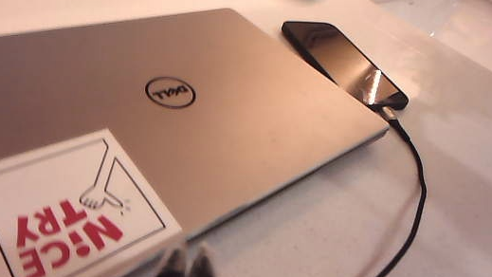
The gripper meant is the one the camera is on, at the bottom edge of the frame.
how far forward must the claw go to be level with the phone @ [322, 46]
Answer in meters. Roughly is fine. 0.40 meters
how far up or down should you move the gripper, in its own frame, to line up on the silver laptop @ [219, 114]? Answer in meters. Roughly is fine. 0.10 meters down
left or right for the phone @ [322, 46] right
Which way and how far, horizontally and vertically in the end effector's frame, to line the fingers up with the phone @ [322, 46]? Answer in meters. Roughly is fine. 0.11 meters right and 0.12 meters down
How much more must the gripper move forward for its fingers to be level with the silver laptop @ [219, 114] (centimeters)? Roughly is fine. 22 centimeters
